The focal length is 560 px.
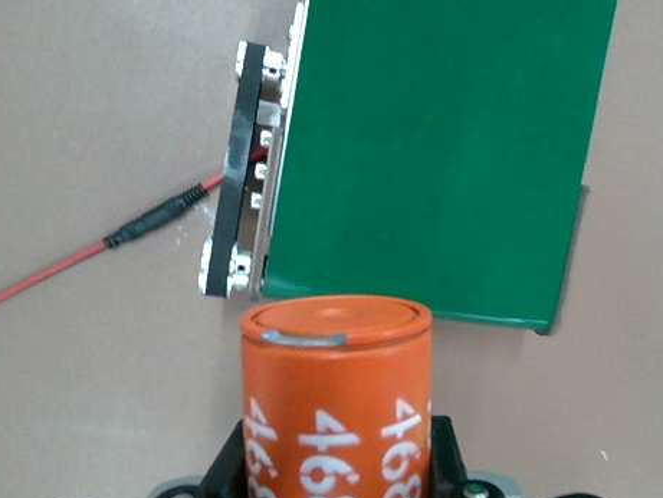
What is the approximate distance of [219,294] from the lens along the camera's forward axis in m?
0.26

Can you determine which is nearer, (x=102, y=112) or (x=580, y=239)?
(x=102, y=112)

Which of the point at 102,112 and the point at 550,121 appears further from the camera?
the point at 102,112

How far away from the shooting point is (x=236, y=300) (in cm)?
32.8

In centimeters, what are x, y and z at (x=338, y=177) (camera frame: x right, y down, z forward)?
(0.4, -3.3, 25.8)

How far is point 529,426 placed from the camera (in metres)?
0.36

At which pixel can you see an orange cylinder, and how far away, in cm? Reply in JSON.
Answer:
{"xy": [335, 441], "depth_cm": 11.2}

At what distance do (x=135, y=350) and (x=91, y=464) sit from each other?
0.231 feet

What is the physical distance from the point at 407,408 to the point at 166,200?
0.766 feet

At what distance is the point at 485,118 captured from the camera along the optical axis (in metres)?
0.26

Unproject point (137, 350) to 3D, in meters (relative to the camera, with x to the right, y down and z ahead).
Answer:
(-0.108, 0.057, 0.325)

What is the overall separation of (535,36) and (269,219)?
153mm

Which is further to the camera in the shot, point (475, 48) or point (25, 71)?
point (25, 71)

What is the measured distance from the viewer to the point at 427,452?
0.13 metres

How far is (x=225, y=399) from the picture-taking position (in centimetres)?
33.5

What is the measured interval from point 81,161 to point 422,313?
9.59 inches

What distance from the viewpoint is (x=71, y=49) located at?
0.30 m

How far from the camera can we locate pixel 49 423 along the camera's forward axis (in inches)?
12.77
